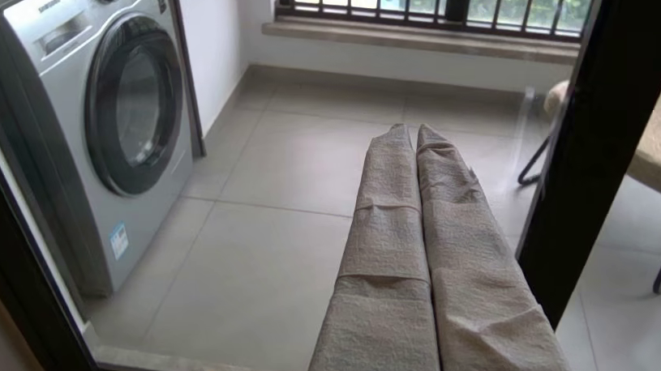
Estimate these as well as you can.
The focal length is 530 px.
- In this picture, how far from the camera is the spot at pixel (273,312)? Use mm.
= 1412
- Measure the straight-line distance from the spot at pixel (35,319) to the spot at pixel (617,143). Use mm.
= 1094
- Let me know the depth of the spot at pixel (617,143). Use mm.
= 603
- What's the z-distance of the spot at pixel (35,319) from the camera? Use mm.
= 1095
- Depth of the spot at pixel (397,21) from the viewer? Use mm.
= 2021
- Check whether the spot at pixel (565,245) lies at a greater depth than the spot at pixel (68,350). Answer yes or no.
= No.
- How far is it from the spot at pixel (545,52) over to the spot at pixel (397,21)? Use mm.
= 566
- Estimate how far the spot at pixel (68,350) lies from the spot at pixel (565,245) in the physical scene. Use mm.
= 1013
